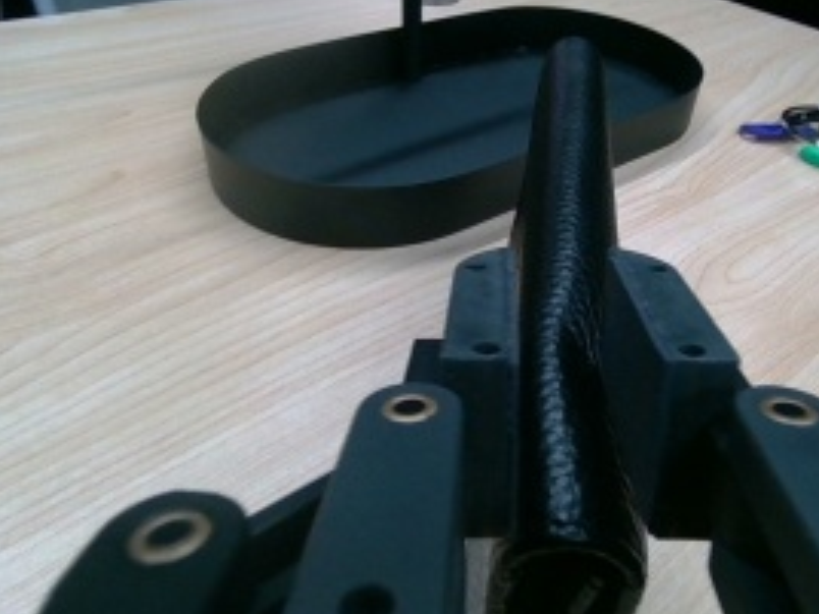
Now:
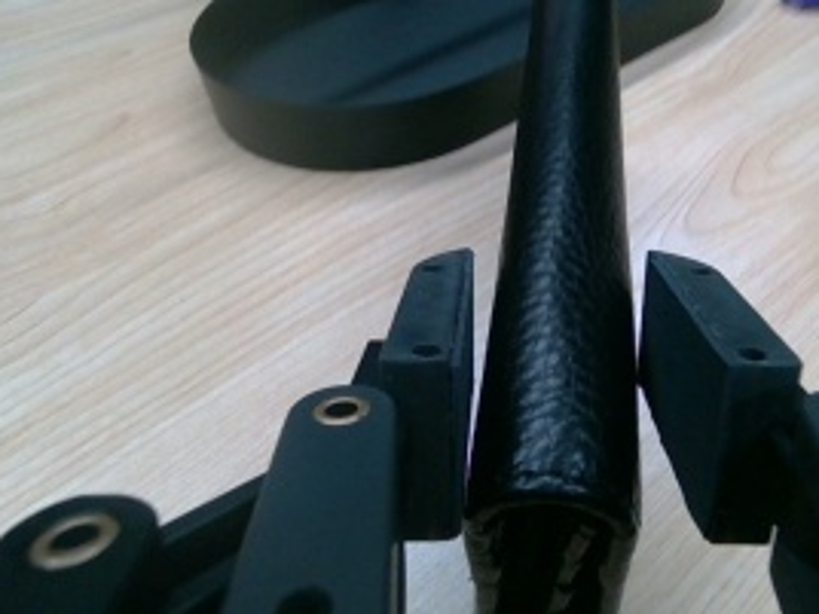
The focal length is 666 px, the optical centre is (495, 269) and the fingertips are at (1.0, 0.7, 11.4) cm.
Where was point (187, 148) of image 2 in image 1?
[180, 210]
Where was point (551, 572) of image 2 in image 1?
out of view
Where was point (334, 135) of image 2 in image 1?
[325, 212]
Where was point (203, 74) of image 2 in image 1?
[205, 141]
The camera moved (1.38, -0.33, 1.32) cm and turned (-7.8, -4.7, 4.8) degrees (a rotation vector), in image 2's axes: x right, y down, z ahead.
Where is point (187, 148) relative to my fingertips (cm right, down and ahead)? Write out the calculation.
In image 1: (180, 210)
Lens distortion: small
With the camera's turn undone = (180, 210) rotated by (7.8, 4.7, -4.8) degrees = (232, 145)
Parallax in x = 232 - 187 = 45 px
Pixels from centre = 232 - 495 = -263 px
Depth = (focal length · move right - pixels from centre · move ahead) / parallax = (666 · 1.38 - (-263) · 1.32) / 45 = (919.08 - (-347.16)) / 45 = 1266.24 / 45 = 28.1 cm
Right of the camera = (x - centre x) · depth / focal length = (187 - 495) · 28.1 / 666 = -13.0 cm
Down from the camera = (y - centre y) · depth / focal length = (148 - 269) · 28.1 / 666 = -5.1 cm
Offset = (right, down, depth) - fingertips = (-13.0, -5.1, 28.1) - (1.0, 0.7, 11.4) = (-14.0, -5.8, 16.7) cm
Would the fingertips close on that exact spot? no
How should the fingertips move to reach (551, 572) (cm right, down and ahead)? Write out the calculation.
In image 1: out of view, so can't triangulate
Depth ≈ 7.8 cm
Right of the camera = (x - centre x) · depth / focal length = (551 - 495) · 7.8 / 666 = 0.7 cm
Down from the camera = (y - centre y) · depth / focal length = (572 - 269) · 7.8 / 666 = 3.5 cm
Offset = (right, down, depth) - fingertips = (0.7, 3.5, 7.8) - (1.0, 0.7, 11.4) = (-0.3, 2.8, -3.6) cm
Would the fingertips close on that exact spot? maybe
